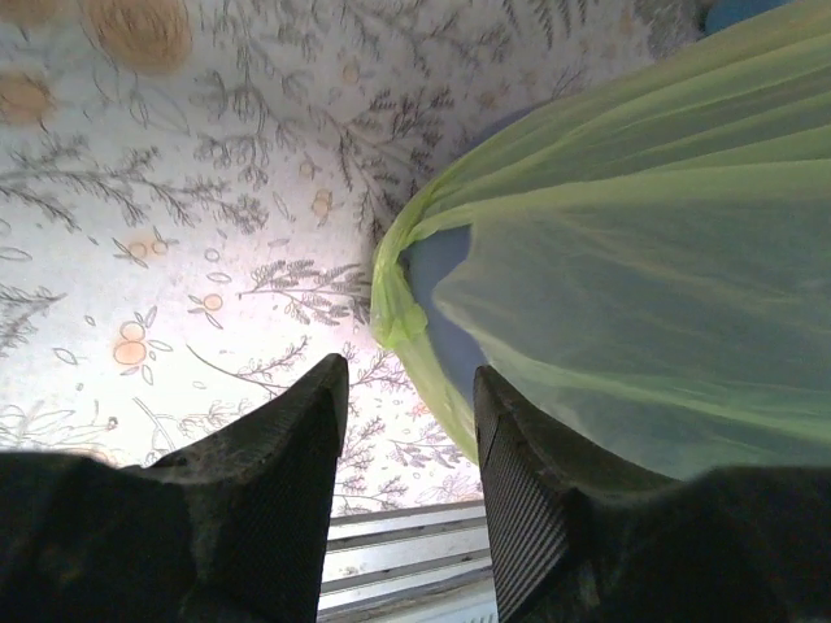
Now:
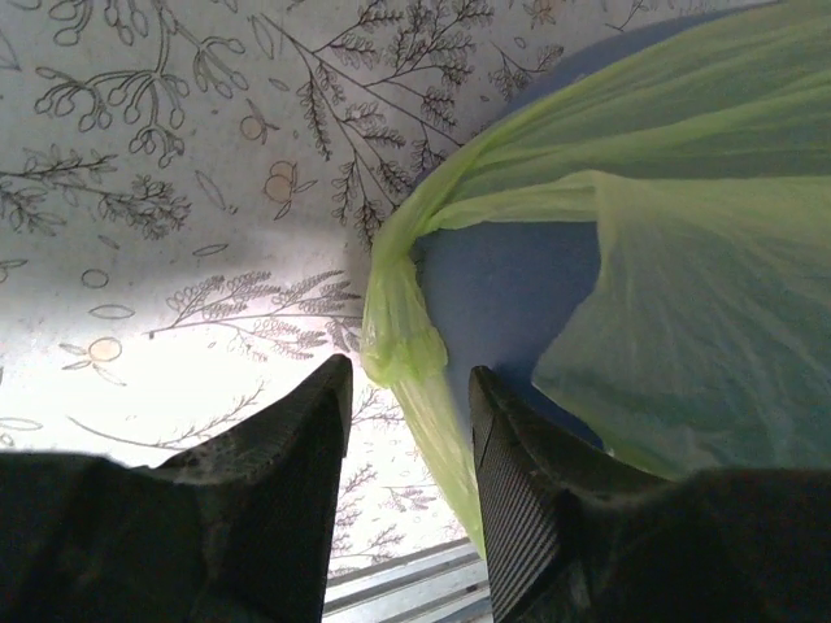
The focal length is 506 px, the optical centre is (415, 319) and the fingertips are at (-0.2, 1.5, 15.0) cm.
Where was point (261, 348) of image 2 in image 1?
[306, 313]
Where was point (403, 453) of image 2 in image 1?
[404, 413]
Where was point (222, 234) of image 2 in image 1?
[286, 233]
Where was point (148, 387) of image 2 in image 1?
[235, 332]
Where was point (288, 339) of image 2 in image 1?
[324, 309]
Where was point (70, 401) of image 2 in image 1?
[189, 335]
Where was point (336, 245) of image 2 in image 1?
[356, 247]
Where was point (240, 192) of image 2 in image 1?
[298, 208]
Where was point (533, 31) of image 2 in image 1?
[481, 114]
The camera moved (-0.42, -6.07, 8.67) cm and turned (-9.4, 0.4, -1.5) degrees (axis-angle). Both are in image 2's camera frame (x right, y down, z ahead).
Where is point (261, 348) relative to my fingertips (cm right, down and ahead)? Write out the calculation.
Match in image 1: (306, 313)
Lens distortion: small
Corrected for the turn = (306, 313) rotated by (9.4, -0.4, 1.5) degrees = (302, 226)
Parallax in y = 226 - 348 = -122 px
Pixels from centre = 226 - 319 = -93 px
Depth = (focal length · move down - pixels from centre · move ahead) / parallax = (506 · (-6.07) - (-93) · 8.67) / (-122) = (-3071.42 - (-806.31)) / (-122) = -2265.11 / (-122) = 18.6 cm
Right of the camera = (x - centre x) · depth / focal length = (261 - 415) · 18.6 / 506 = -5.7 cm
Down from the camera = (y - centre y) · depth / focal length = (348 - 319) · 18.6 / 506 = 1.1 cm
From the fingertips = (right, down, depth) - fingertips = (-5.7, 1.1, 18.6) - (-0.2, 1.5, 15.0) = (-5.5, -0.4, 3.6) cm
Between the fingers? no
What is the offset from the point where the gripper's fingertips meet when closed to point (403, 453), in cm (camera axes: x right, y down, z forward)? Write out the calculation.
Match in image 1: (404, 413)
Lens distortion: small
Corrected for the turn = (404, 413) rotated by (9.4, -0.4, 1.5) degrees = (399, 329)
Parallax in y = 329 - 453 = -124 px
Pixels from centre = 329 - 319 = 10 px
Depth = (focal length · move down - pixels from centre · move ahead) / parallax = (506 · (-6.07) - 10 · 8.67) / (-124) = (-3071.42 - 86.7) / (-124) = -3158.12 / (-124) = 25.5 cm
Right of the camera = (x - centre x) · depth / focal length = (403 - 415) · 25.5 / 506 = -0.6 cm
Down from the camera = (y - centre y) · depth / focal length = (453 - 319) · 25.5 / 506 = 6.8 cm
From the fingertips = (right, down, depth) - fingertips = (-0.6, 6.8, 25.5) - (-0.2, 1.5, 15.0) = (-0.4, 5.3, 10.5) cm
Between the fingers? no
